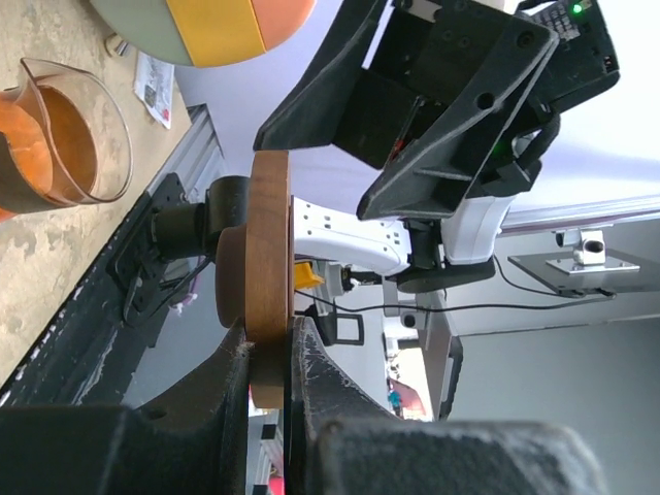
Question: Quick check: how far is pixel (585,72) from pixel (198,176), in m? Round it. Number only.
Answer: 0.53

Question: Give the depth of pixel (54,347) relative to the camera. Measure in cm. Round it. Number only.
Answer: 34

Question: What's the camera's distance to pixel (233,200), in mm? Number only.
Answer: 466

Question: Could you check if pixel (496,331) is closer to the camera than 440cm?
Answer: yes

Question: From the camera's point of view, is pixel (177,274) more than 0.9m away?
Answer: no

